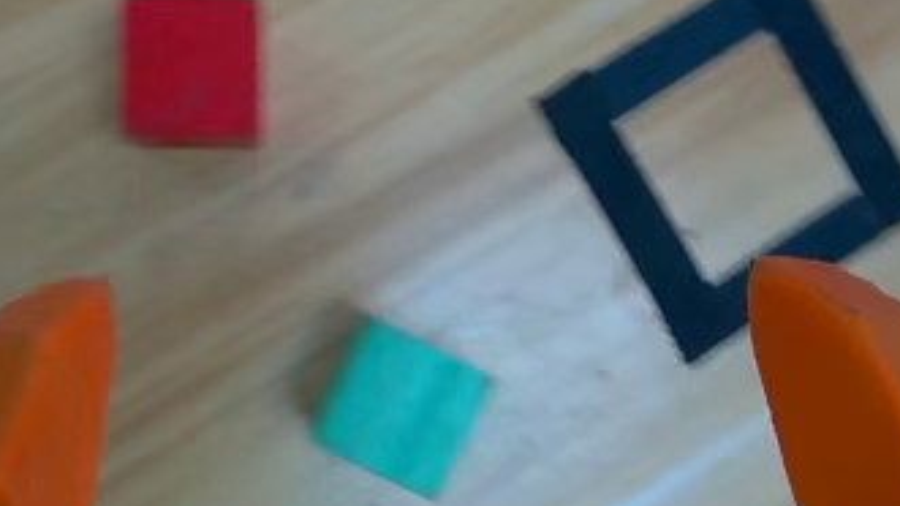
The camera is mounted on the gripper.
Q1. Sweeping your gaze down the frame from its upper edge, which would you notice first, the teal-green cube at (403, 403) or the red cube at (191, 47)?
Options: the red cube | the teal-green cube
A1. the red cube

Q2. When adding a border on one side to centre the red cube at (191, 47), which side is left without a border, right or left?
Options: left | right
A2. right

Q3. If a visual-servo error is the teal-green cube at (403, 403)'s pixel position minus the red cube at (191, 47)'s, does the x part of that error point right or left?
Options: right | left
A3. right

